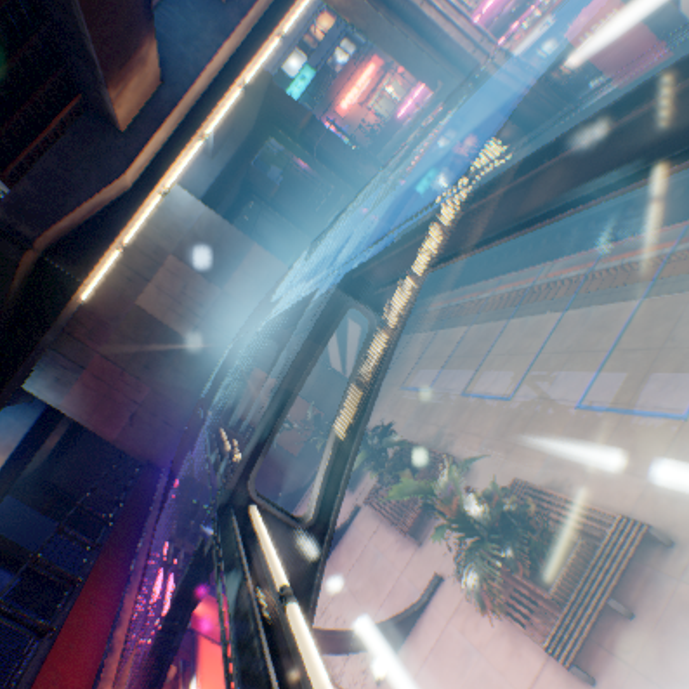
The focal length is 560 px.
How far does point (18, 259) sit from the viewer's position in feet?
54.1

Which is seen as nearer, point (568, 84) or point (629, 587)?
point (629, 587)

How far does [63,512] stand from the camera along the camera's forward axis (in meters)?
41.8

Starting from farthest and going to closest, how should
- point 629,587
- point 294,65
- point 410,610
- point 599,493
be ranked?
point 294,65 → point 410,610 → point 599,493 → point 629,587

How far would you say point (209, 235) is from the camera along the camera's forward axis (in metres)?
28.0

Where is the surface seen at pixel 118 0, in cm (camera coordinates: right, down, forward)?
(-505, -762, 1260)

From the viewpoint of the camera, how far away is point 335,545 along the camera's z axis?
65.9ft

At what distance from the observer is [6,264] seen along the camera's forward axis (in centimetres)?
1638

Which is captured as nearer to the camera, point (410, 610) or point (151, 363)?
point (410, 610)

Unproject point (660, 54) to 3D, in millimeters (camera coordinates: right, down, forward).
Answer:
(10139, -9281, 18762)

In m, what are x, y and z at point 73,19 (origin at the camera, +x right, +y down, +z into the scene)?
(-5.90, -7.01, 12.23)

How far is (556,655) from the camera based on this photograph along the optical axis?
8778 mm

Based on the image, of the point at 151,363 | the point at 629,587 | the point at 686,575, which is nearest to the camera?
the point at 686,575

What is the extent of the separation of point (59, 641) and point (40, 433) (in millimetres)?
24402

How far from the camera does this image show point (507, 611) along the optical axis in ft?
34.3

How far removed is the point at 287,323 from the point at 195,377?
17549 mm

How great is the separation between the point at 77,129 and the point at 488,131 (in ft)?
49.6

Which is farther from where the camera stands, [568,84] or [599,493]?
[568,84]

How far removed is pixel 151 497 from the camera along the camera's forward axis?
68.4 feet

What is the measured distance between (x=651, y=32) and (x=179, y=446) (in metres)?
23.6

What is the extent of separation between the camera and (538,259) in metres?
24.3

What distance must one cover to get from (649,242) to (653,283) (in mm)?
1952

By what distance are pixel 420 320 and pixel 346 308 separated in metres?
23.4
